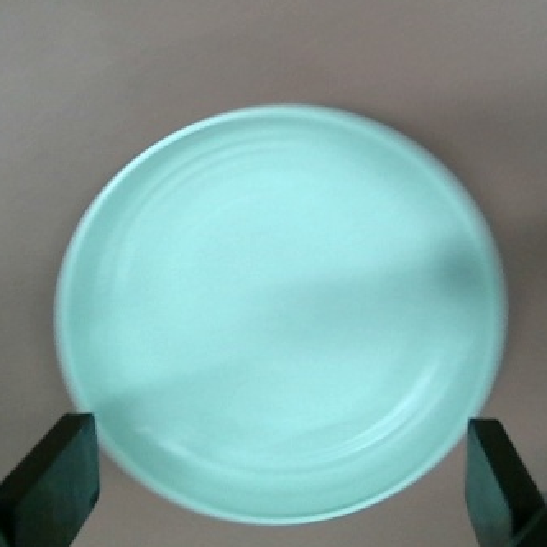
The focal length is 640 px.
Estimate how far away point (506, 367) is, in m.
0.321
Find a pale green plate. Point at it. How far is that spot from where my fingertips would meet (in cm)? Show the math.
Where the fingertips would meet: at (287, 432), depth ≈ 16.4 cm
Pale green plate: at (280, 301), depth ≈ 30.5 cm
Ahead = object depth − fingertip depth = 30.5 − 16.4 = 14.1 cm
Right of the fingertips ≈ -1.3 cm
Down from the fingertips ≈ -1.2 cm
Total distance = √(ahead² + right² + down²) = √(14.1² + (-1.3)² + (-1.2)²) = 14.2 cm
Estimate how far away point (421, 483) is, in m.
0.331
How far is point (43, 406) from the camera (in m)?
0.314
